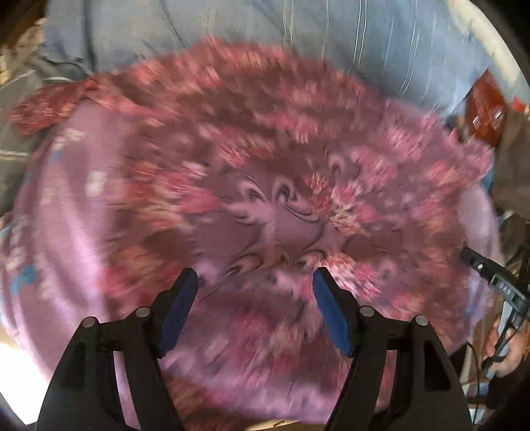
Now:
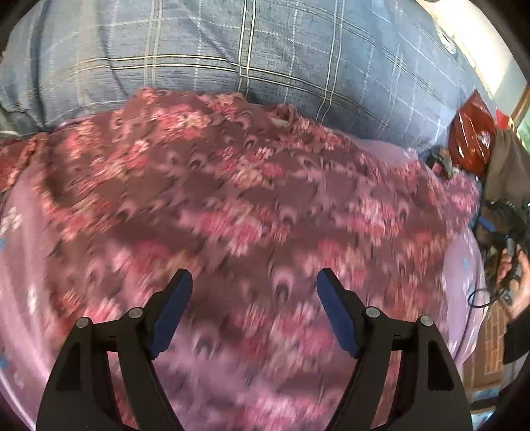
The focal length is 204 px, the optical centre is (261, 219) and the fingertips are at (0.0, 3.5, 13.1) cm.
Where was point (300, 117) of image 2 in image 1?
[335, 70]
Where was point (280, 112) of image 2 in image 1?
[319, 64]
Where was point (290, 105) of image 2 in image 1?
[326, 61]
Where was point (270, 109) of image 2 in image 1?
[311, 61]
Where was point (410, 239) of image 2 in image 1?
[426, 167]
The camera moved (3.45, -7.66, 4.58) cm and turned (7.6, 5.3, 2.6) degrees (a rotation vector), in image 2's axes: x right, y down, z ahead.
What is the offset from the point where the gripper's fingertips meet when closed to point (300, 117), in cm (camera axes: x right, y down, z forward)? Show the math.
Same point in image 1: (335, 70)
Lens distortion: too large to triangulate
Depth ≈ 25.1 cm
Right of the camera ≈ 5.3 cm
Down from the camera ≈ -14.1 cm
Offset = (right, down, depth) − fingertips = (5.3, -14.1, 25.1) − (0.0, 3.5, 13.1) = (5.3, -17.6, 12.0) cm
Between the fingers? no
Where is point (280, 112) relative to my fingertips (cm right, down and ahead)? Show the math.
Same point in image 1: (319, 64)
Lens distortion: too large to triangulate
Depth ≈ 24.4 cm
Right of the camera ≈ 2.5 cm
Down from the camera ≈ -14.4 cm
Offset = (right, down, depth) − fingertips = (2.5, -14.4, 24.4) − (0.0, 3.5, 13.1) = (2.5, -17.9, 11.3) cm
Between the fingers? no
